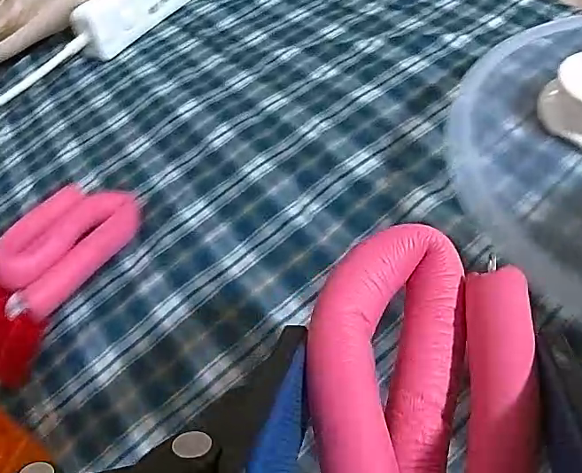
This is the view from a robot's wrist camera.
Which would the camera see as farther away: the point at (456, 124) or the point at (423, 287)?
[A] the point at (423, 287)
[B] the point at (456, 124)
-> B
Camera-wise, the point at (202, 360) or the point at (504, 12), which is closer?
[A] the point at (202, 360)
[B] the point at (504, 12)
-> A
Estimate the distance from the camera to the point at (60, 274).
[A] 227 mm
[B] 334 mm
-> A
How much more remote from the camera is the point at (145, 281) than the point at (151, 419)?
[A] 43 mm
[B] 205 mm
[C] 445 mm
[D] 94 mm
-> A
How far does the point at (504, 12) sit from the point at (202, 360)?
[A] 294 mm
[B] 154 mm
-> A
